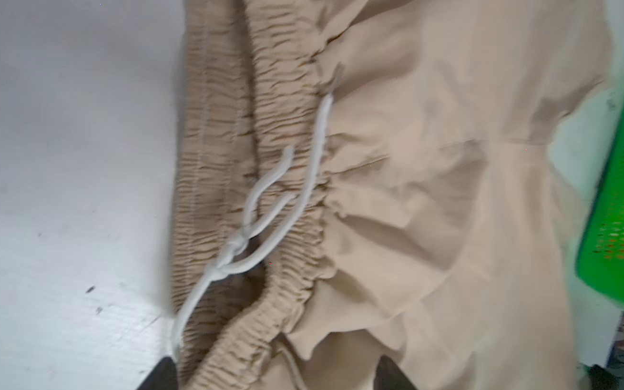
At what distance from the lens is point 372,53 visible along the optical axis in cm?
19.3

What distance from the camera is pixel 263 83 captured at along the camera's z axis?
0.538 feet

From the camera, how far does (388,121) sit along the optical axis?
20.2 cm

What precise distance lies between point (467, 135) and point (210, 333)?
26.7 cm

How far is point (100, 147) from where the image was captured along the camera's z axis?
5.67 inches

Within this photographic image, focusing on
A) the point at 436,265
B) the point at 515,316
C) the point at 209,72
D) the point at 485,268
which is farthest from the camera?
the point at 515,316

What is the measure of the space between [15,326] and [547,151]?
1.635 feet

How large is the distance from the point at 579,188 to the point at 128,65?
21.89 inches

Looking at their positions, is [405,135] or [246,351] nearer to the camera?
[246,351]

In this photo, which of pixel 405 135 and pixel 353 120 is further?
pixel 405 135

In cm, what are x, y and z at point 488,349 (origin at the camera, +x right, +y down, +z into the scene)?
(19.6, 16.2, 39.4)

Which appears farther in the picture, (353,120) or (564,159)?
(564,159)

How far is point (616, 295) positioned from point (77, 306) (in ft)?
2.015

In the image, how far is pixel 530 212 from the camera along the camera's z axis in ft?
1.326

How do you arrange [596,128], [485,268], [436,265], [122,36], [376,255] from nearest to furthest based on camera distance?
[122,36] → [376,255] → [436,265] → [485,268] → [596,128]

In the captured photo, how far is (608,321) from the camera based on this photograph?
62.9 centimetres

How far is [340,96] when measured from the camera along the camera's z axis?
7.23 inches

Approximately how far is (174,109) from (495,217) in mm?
332

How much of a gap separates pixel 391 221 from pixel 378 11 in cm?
13.0

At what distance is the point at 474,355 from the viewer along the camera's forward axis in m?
0.373

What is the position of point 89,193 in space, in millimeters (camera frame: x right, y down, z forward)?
(-108, -1, 144)

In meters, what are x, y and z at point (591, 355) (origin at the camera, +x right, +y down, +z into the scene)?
(0.460, 0.251, 0.605)

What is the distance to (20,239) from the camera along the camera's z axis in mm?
131
